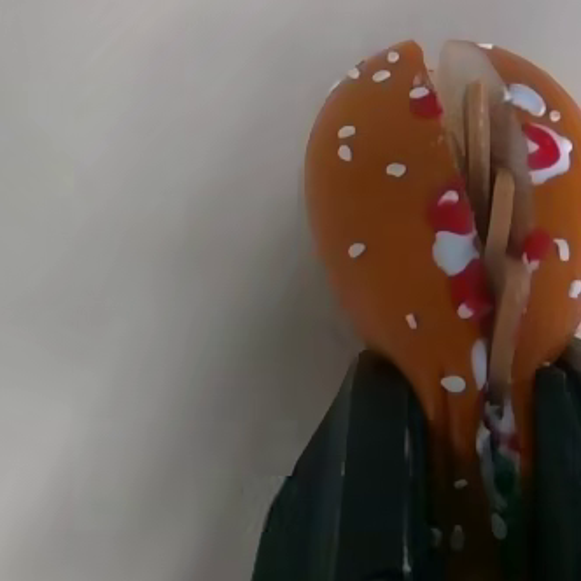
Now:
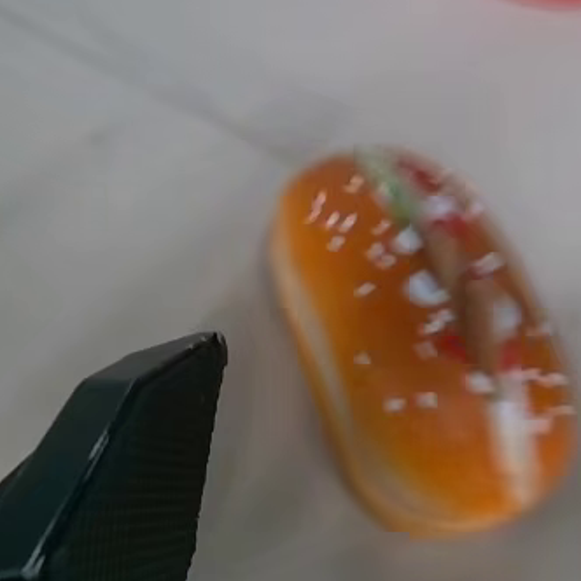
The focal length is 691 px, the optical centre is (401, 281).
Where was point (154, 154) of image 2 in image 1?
out of view
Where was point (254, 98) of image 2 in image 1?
out of view
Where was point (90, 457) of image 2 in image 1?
on the gripper
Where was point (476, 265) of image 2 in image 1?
moved
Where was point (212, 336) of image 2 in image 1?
on the gripper
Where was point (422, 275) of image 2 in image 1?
moved
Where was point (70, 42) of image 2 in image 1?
out of view
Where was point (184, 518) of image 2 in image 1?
on the gripper
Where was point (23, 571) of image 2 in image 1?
on the gripper
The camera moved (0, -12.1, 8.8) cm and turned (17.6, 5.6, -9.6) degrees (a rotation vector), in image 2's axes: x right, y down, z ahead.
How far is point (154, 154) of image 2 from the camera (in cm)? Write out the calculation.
Same point in image 1: out of view, so can't triangulate
Depth by eye ~ 17.3 cm
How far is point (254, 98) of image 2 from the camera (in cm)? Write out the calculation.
Same point in image 1: out of view, so can't triangulate
Depth by eye ~ 19.7 cm
